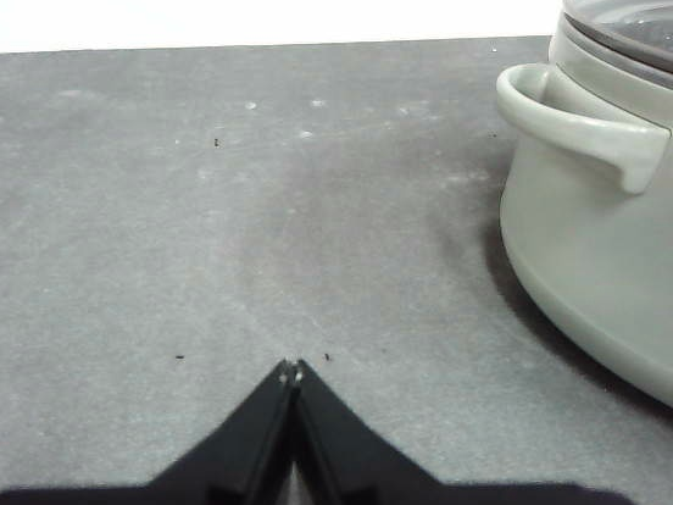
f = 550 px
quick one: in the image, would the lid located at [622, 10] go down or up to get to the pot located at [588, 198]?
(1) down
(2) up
(1) down
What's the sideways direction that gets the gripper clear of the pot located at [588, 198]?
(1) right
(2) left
(2) left
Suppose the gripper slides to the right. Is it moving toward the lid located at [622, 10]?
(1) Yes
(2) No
(1) Yes
